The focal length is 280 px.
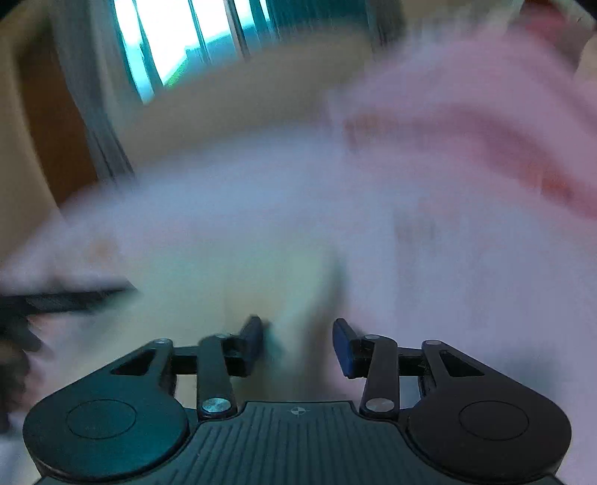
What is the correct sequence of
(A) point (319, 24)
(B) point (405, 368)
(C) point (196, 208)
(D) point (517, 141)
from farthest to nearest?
(A) point (319, 24), (C) point (196, 208), (D) point (517, 141), (B) point (405, 368)

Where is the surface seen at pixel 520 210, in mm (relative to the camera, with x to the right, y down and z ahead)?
(205, -45, 196)

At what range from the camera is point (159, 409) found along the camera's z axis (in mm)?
50

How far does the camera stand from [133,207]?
559mm

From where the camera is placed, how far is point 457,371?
0.071m

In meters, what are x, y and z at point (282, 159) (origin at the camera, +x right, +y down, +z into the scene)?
(-0.035, -0.194, 0.517)

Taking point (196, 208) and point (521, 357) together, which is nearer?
point (521, 357)

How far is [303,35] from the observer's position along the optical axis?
1.124m

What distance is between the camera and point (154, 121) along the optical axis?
1408mm

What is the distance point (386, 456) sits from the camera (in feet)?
0.133

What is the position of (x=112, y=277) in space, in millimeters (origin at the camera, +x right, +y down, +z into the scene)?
(-241, 24, 297)

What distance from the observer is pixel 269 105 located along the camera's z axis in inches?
53.06

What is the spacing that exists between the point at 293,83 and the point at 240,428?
1564 millimetres

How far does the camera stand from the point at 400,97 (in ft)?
1.081

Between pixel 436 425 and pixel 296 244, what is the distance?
192mm

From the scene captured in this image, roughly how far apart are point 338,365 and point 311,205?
201mm

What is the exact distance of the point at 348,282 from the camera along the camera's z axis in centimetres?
18.8

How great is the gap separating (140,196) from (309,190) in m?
0.536

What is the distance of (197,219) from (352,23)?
144.6 cm

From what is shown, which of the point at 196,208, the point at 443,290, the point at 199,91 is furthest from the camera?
the point at 199,91

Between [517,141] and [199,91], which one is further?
[199,91]

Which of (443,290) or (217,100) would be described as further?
(217,100)

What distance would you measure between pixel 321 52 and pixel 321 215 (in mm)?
1380
